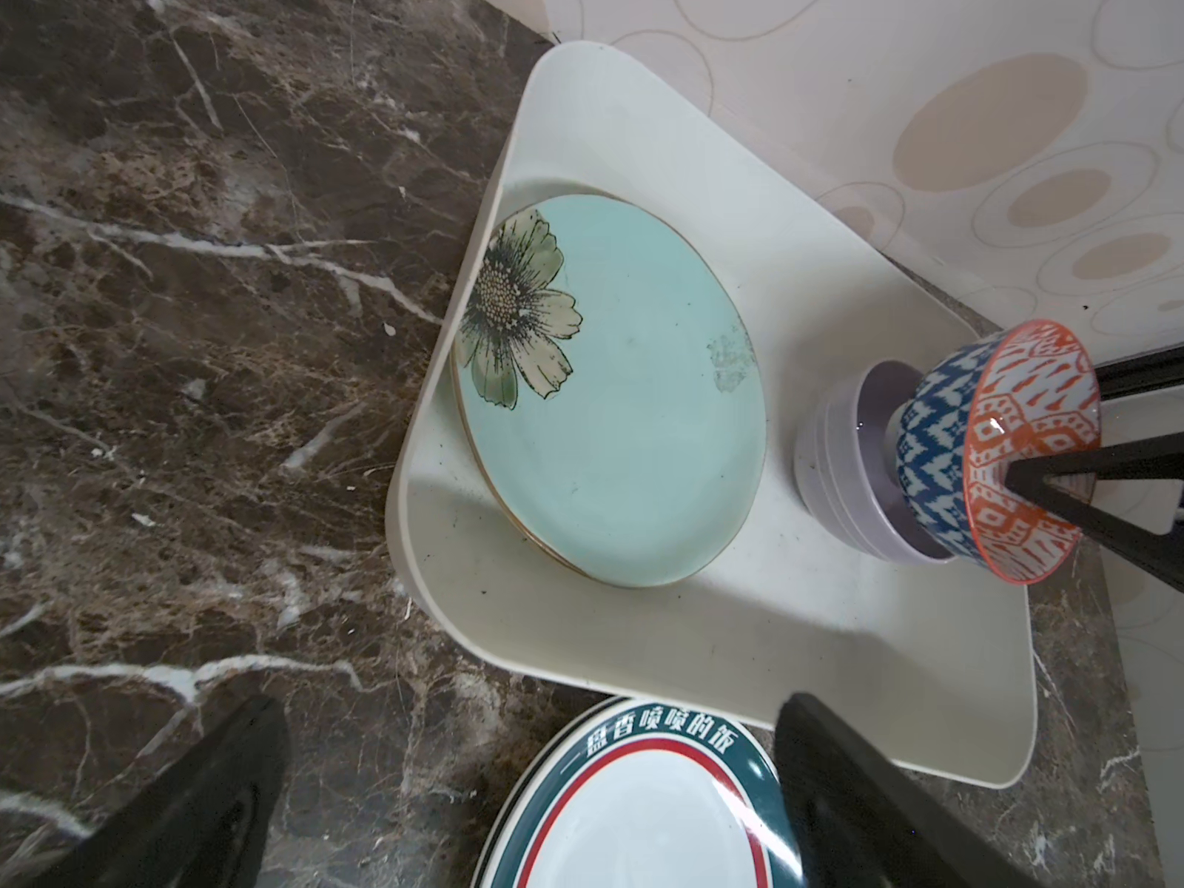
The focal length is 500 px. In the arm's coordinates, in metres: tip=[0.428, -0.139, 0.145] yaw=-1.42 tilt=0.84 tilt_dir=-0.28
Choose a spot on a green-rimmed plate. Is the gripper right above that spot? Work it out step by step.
Green-rimmed plate: pixel (645, 803)
Going straight down, the gripper lands at: (386, 659)
Offset right in the image ≈ 0.124 m
Offset up in the image ≈ -0.065 m
Image right, in the arm's axes = (cos(yaw), sin(yaw)) = (cos(-1.42), sin(-1.42)) = (0.150, -0.989)
Image up, in the arm's axes = (-sin(yaw), cos(yaw)) = (0.989, 0.150)
Move = offset right * image right + offset up * image up = 0.124 * (0.150, -0.989) + (-0.065) * (0.989, 0.150) = (-0.046, -0.132) m
Goal = tip + move = (0.428, -0.139) + (-0.046, -0.132) = (0.382, -0.271) m
Length of the move = sqrt((-0.046)^2 + (-0.132)^2) = 0.140 m
Lined up (within 0.02 m)? 0.140 >= 0.02, so no
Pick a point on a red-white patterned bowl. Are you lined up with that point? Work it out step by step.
Red-white patterned bowl: pixel (1005, 402)
Going straight down, the gripper lands at: (386, 659)
Offset right in the image ≈ 0.303 m
Offset up in the image ≈ 0.116 m
Image right, in the arm's axes = (cos(yaw), sin(yaw)) = (cos(-1.42), sin(-1.42)) = (0.150, -0.989)
Image up, in the arm's axes = (-sin(yaw), cos(yaw)) = (0.989, 0.150)
Move = offset right * image right + offset up * image up = 0.303 * (0.150, -0.989) + 0.116 * (0.989, 0.150) = (0.160, -0.282) m
Goal = tip + move = (0.428, -0.139) + (0.160, -0.282) = (0.588, -0.421) m
Length of the move = sqrt(0.160^2 + (-0.282)^2) = 0.324 m
Lined up (within 0.02 m)? 0.324 >= 0.02, so no
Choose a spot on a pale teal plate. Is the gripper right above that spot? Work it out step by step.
Pale teal plate: pixel (605, 362)
Going straight down, the gripper lands at: (386, 659)
Offset right in the image ≈ 0.105 m
Offset up in the image ≈ 0.138 m
Image right, in the arm's axes = (cos(yaw), sin(yaw)) = (cos(-1.42), sin(-1.42)) = (0.150, -0.989)
Image up, in the arm's axes = (-sin(yaw), cos(yaw)) = (0.989, 0.150)
Move = offset right * image right + offset up * image up = 0.105 * (0.150, -0.989) + 0.138 * (0.989, 0.150) = (0.152, -0.083) m
Goal = tip + move = (0.428, -0.139) + (0.152, -0.083) = (0.580, -0.222) m
Length of the move = sqrt(0.152^2 + (-0.083)^2) = 0.173 m
Lined up (within 0.02 m)? 0.173 >= 0.02, so no
